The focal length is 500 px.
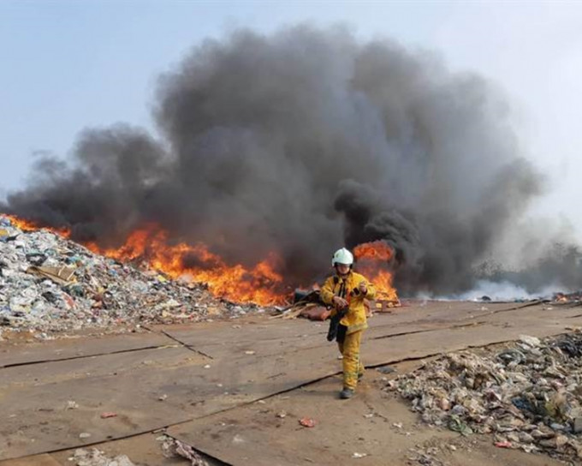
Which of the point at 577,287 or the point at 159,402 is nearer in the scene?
the point at 159,402

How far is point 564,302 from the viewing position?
536 inches

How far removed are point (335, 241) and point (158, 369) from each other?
18457 mm

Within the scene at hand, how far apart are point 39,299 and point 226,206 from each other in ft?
43.0

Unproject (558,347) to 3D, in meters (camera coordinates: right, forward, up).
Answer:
(3.85, 7.13, -1.64)

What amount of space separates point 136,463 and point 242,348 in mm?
4331

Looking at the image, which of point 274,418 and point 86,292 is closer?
point 274,418

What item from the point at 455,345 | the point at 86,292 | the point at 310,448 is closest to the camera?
the point at 310,448

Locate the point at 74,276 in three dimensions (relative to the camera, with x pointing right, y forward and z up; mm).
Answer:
(-5693, 13000, -1134)

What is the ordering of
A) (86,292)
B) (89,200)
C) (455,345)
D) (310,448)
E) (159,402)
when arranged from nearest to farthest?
(310,448)
(159,402)
(455,345)
(86,292)
(89,200)

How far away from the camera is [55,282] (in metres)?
12.4

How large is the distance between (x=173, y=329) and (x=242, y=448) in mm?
6417

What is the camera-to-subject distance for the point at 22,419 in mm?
4574

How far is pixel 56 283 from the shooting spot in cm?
1235

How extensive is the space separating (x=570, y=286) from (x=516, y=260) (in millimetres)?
4449

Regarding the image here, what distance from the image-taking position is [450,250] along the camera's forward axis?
2702 centimetres

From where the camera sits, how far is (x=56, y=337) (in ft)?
29.8

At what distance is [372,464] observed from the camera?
369 cm

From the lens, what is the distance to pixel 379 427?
4.41 metres

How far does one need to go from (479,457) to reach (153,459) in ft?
8.18

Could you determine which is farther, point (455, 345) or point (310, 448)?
point (455, 345)

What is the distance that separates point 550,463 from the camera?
12.1ft

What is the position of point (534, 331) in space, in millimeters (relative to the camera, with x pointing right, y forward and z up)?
(4415, 8984, -1792)
